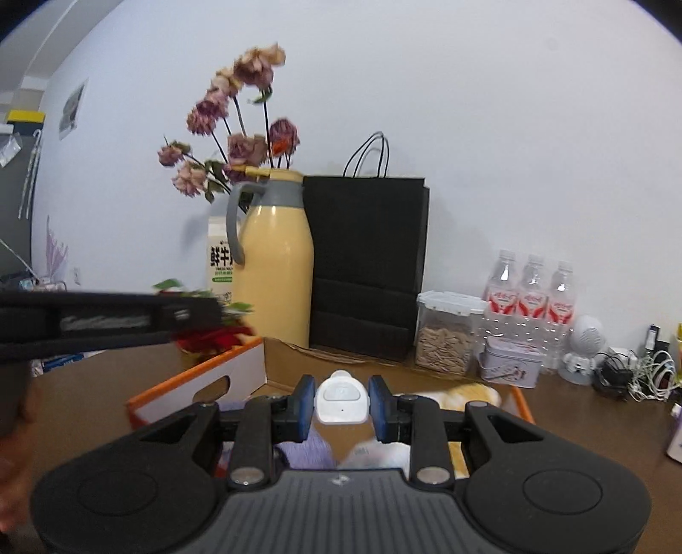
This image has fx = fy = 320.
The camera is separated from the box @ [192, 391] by twenty-eight centimetres.
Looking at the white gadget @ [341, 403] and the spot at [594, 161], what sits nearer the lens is the white gadget @ [341, 403].
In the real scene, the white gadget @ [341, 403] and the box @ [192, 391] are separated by twenty-two centimetres, point to point.
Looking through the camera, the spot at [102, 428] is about twenty-six centimetres away.
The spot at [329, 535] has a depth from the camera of four centimetres.
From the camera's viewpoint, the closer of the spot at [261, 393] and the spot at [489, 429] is the spot at [489, 429].
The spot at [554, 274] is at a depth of fifty-two centimetres.
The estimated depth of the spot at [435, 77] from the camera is fifty-three centimetres.
